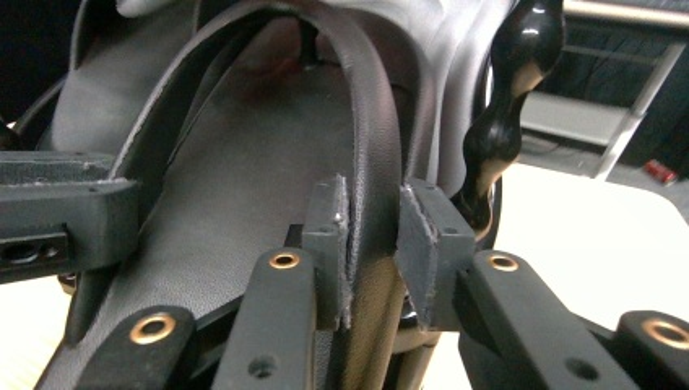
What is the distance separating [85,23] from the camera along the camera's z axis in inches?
8.18

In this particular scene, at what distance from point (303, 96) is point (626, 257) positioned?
334 mm

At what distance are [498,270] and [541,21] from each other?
0.194 ft

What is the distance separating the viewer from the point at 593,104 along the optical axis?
1.46 m

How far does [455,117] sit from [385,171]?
11.0 centimetres

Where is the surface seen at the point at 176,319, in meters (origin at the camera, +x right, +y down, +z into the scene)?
(-0.028, 0.021, 0.059)

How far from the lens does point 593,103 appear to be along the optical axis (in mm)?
1503

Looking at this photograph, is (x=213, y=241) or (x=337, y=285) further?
(x=213, y=241)

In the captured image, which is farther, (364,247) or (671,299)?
(671,299)

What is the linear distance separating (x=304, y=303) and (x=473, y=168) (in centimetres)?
7.1

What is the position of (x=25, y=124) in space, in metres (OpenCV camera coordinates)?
(-0.193, -0.043, 0.212)

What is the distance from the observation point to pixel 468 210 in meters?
0.12

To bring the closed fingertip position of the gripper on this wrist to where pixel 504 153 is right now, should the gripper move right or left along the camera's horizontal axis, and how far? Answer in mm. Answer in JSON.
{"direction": "right", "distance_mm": 37}

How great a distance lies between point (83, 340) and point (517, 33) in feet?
0.53

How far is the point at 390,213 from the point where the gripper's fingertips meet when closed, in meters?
0.02

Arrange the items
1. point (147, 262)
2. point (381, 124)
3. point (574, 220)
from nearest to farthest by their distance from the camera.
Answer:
point (381, 124), point (147, 262), point (574, 220)

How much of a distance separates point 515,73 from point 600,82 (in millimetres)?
1842

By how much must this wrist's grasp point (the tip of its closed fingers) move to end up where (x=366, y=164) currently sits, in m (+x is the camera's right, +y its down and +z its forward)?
(-0.003, -0.014, -0.019)

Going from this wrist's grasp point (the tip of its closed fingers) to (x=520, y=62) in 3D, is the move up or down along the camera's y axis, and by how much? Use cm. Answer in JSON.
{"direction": "up", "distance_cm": 3.9}

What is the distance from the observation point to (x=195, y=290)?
123 millimetres

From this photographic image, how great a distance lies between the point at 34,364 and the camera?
0.710ft

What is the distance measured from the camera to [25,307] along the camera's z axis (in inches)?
9.70

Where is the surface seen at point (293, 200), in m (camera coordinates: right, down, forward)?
(-0.021, 0.002, 0.145)

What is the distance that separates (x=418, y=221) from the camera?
0.274ft

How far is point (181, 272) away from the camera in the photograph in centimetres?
12.9

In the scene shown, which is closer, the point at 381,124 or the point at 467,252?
the point at 467,252

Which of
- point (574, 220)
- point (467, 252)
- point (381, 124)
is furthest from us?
point (574, 220)
